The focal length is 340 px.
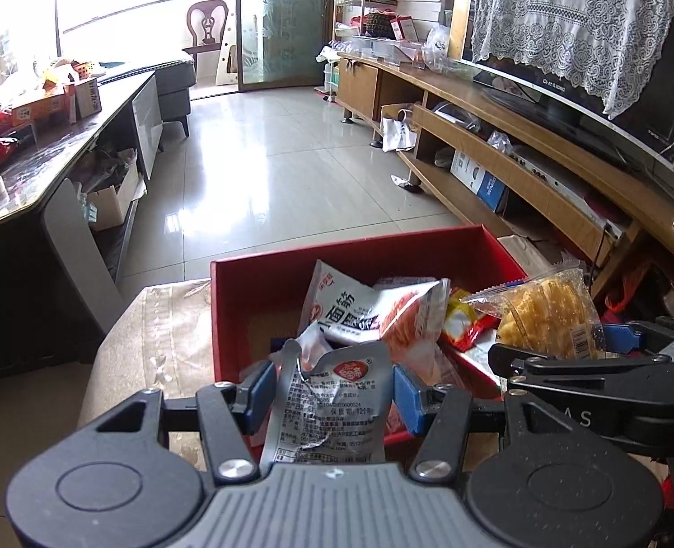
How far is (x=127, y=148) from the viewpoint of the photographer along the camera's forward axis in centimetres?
76.4

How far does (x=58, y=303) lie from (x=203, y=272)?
42.4 cm

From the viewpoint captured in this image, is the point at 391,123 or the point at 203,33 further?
the point at 203,33

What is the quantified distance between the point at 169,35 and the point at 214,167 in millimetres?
2577

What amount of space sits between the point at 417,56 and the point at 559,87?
22.53 inches

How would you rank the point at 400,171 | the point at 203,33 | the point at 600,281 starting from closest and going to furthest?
the point at 600,281
the point at 400,171
the point at 203,33

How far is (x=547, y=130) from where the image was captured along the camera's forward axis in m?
0.610

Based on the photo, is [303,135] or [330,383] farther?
[303,135]

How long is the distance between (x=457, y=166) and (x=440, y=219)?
0.172m

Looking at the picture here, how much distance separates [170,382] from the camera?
0.258 m

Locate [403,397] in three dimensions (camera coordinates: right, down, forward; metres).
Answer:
(0.025, 0.046, 0.117)

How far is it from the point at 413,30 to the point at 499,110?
81.6 centimetres

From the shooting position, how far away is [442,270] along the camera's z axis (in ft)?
1.147

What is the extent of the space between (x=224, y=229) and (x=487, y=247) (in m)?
0.730

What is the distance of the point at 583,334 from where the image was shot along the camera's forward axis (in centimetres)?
15.4

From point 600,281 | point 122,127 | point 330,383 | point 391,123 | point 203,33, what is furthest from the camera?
point 203,33

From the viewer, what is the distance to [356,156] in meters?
1.289

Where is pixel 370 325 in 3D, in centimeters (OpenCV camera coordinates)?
(2.6, 3.9, 25.2)

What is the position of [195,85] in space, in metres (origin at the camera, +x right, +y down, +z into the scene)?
(-1.253, -1.695, 2.471)

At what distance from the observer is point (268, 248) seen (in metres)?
0.831

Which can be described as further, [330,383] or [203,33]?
[203,33]

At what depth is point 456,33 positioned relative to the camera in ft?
2.785

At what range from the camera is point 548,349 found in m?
0.151
